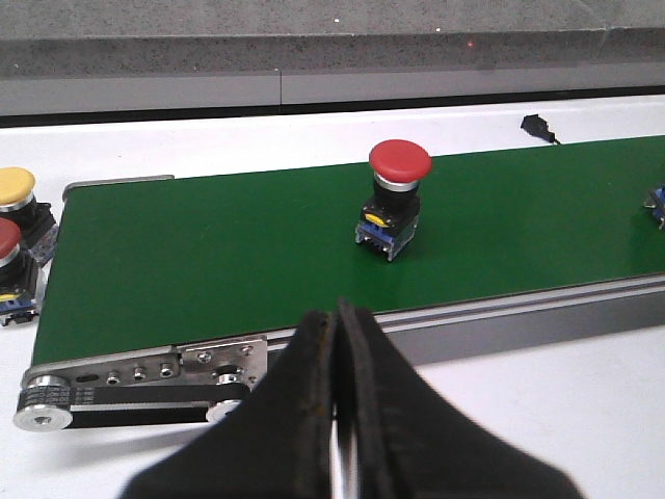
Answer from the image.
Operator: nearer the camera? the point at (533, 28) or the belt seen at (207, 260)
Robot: The belt seen at (207, 260), by the look of it.
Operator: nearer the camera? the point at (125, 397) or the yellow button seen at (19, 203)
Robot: The point at (125, 397), by the look of it.
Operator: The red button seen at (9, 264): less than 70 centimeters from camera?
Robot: Yes
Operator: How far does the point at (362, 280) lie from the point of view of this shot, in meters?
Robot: I'd estimate 0.34 meters.
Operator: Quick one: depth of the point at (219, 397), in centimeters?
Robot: It's 30 centimeters away.
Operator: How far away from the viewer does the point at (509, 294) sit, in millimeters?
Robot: That's 338 millimeters.
